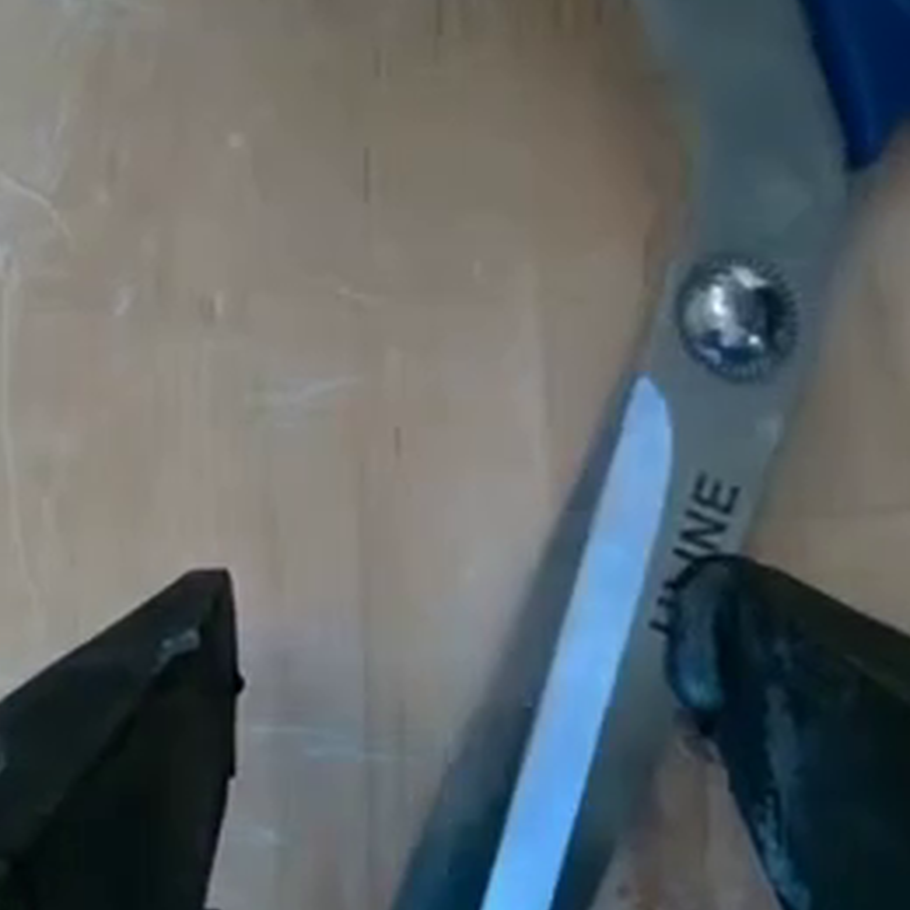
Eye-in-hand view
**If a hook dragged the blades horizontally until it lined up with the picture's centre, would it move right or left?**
left

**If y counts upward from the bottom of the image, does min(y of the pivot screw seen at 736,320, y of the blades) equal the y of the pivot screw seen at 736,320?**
no

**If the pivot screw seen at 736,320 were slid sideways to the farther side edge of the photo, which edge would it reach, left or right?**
left

